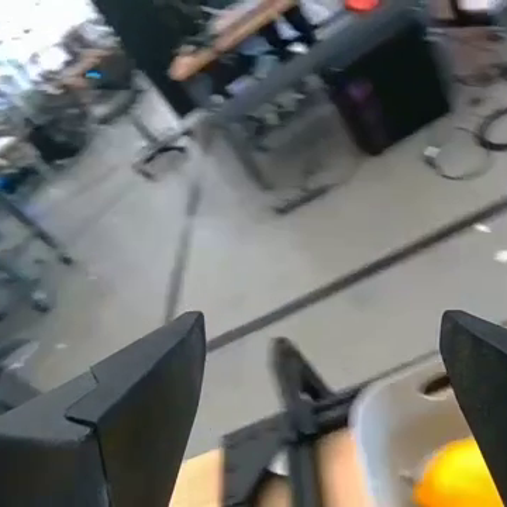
> What left/right and up/down correction puts the yellow lemon dead ahead of the jaws? [centimeters] Roughly is fine.
8 right, then 13 down
> Would moving the gripper 10 cm in its pointing direction leave it still before the yellow lemon? Reply YES or NO.
NO.
